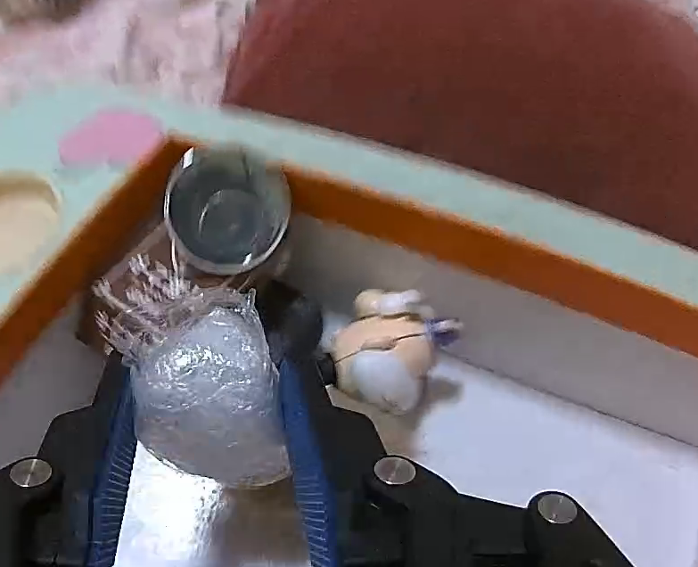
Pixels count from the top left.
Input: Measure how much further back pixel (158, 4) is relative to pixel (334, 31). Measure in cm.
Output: 23.2 cm.
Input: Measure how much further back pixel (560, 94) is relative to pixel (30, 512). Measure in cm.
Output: 18.6 cm.
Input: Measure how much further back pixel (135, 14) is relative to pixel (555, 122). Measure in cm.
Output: 23.4 cm.
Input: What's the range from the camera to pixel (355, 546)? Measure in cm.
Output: 7.0 cm.
